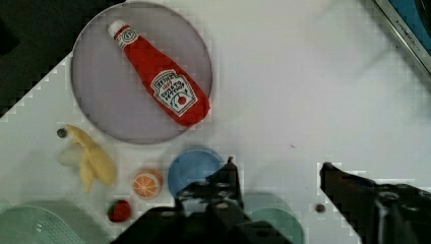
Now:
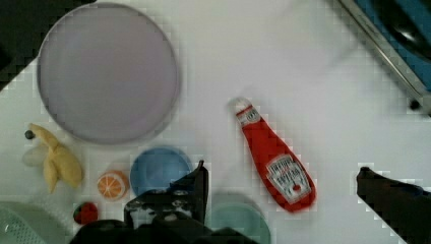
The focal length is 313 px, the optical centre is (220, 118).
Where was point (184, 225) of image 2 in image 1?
on the gripper
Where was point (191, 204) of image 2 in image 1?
on the gripper
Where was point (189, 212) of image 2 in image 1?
on the gripper
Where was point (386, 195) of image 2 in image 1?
on the gripper
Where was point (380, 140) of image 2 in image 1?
[331, 126]
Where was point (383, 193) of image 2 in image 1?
on the gripper
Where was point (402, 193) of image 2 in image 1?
on the gripper
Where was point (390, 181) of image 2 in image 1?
on the gripper
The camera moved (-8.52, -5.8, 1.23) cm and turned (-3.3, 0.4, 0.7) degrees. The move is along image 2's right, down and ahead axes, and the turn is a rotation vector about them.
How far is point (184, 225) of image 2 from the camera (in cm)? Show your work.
Match in image 1: it moves with the camera, so can't triangulate
Depth by eye: about 9.7 cm
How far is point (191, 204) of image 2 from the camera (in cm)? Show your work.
Match in image 1: it moves with the camera, so can't triangulate
Depth by eye: about 11.2 cm
